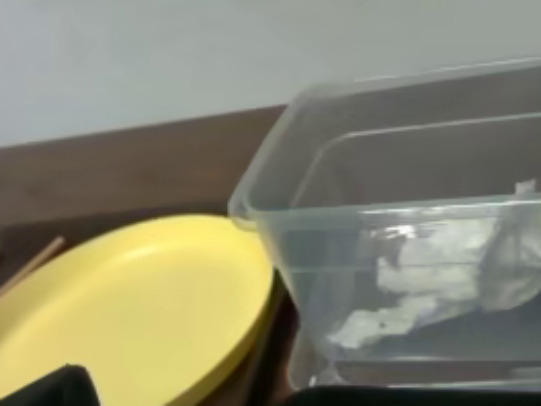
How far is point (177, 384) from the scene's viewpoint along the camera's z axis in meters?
0.36

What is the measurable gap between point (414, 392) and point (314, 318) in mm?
78

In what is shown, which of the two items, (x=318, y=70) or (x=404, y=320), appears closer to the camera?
(x=404, y=320)

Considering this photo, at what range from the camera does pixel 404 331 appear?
31.3 cm

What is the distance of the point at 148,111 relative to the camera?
70.2cm

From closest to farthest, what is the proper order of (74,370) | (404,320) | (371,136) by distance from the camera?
(74,370) < (404,320) < (371,136)

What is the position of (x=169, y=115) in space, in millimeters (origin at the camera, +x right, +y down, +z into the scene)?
(-96, -88, 698)

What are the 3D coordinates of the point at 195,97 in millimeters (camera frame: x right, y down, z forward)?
(-69, -103, 676)

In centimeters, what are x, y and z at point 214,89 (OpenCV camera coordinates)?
(-5.1, -11.0, 66.6)

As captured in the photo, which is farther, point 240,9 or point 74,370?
point 240,9

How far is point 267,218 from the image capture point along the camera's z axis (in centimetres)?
28.6

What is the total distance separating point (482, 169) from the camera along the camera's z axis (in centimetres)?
36.5

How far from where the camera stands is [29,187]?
0.66 meters

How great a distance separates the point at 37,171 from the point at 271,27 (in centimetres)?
26.5

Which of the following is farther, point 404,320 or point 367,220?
point 404,320

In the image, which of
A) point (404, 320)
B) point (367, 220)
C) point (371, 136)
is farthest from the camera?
point (371, 136)

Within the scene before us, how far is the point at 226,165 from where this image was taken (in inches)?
22.90

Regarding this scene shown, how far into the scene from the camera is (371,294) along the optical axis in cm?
30.6

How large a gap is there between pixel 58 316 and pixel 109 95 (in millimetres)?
310

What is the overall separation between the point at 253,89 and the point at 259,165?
345 millimetres

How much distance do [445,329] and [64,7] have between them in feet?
1.67

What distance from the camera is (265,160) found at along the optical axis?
32.1 centimetres

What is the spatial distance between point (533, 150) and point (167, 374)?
0.23 metres
